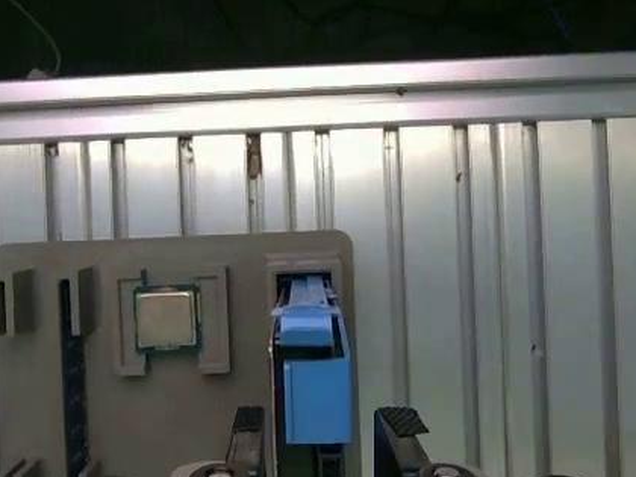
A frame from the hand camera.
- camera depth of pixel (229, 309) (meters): 0.341
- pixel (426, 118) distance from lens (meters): 0.348
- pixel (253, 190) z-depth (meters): 0.352
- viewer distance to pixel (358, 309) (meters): 0.351
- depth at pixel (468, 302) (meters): 0.356
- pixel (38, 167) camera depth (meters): 0.342
